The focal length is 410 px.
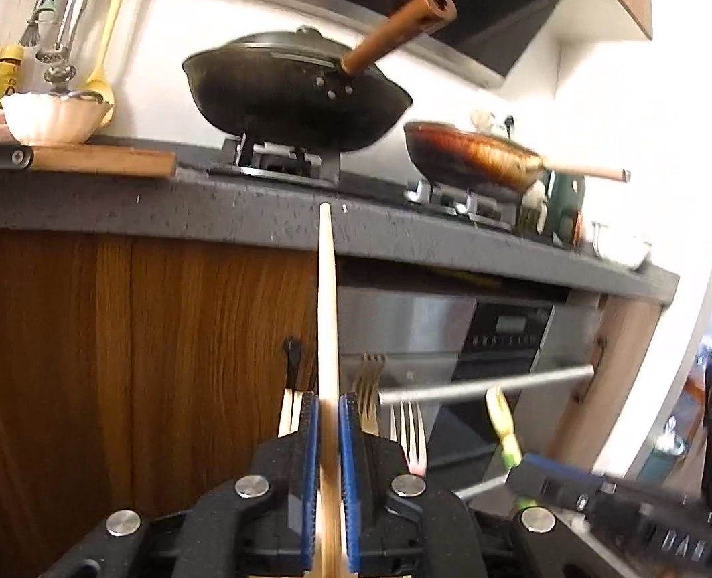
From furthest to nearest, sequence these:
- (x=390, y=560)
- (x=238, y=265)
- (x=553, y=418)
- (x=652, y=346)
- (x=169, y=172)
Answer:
(x=652, y=346) → (x=553, y=418) → (x=238, y=265) → (x=169, y=172) → (x=390, y=560)

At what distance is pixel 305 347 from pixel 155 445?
187mm

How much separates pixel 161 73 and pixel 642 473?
73.50 inches

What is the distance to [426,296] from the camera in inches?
18.25

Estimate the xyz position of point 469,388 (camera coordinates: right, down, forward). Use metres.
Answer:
(0.144, 0.123, 0.492)

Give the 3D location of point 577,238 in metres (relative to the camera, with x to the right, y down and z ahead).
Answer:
(0.657, -0.155, 1.094)

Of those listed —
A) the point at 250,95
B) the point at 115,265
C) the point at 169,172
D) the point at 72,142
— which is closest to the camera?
the point at 169,172

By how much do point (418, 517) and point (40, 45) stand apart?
92.3 centimetres

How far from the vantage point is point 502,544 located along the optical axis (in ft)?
0.217

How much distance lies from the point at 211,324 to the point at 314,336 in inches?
4.15

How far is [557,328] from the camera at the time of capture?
0.635 m

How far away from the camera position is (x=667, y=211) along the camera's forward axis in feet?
3.009

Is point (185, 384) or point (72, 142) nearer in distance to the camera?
point (185, 384)

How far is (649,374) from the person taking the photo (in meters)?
0.950

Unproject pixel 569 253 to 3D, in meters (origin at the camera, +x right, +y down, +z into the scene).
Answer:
(0.319, -0.055, 0.555)

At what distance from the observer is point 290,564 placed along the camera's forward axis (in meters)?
0.064

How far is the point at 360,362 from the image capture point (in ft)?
1.470

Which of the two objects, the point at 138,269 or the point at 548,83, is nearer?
the point at 138,269

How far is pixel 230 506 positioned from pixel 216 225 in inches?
10.24

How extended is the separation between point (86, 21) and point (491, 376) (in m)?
1.004

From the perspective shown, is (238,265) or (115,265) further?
(238,265)

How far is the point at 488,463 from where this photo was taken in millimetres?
686

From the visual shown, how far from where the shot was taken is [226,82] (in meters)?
0.472
